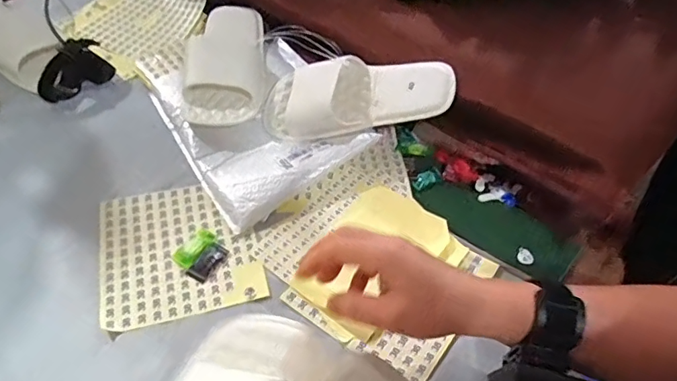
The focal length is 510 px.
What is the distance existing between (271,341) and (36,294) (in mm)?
250

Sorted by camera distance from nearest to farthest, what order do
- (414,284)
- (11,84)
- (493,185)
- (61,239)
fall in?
(414,284)
(61,239)
(493,185)
(11,84)

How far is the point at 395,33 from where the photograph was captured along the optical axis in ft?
2.183

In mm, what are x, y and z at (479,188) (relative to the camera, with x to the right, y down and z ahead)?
(167, -3, 599)

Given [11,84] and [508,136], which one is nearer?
[508,136]

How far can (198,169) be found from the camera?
60.4 cm

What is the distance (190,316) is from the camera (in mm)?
482

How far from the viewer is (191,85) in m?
0.637

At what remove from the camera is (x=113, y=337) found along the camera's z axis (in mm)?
465

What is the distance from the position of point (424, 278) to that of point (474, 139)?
0.903ft

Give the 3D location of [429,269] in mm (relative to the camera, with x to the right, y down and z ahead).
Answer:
(66, 57, 365)

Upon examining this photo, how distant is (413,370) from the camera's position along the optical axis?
0.448 metres

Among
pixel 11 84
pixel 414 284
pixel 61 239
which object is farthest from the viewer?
pixel 11 84

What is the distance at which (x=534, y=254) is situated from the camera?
21.36 inches

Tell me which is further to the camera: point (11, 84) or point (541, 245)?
point (11, 84)

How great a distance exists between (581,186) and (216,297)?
1.276 ft

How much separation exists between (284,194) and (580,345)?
1.074 feet

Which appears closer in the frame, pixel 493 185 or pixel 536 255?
pixel 536 255

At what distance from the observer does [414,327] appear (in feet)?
1.161

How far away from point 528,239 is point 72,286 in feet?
1.561

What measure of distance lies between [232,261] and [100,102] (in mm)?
323

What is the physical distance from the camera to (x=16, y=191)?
56.0 centimetres

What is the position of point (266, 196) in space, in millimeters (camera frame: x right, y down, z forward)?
(-79, 6, 559)
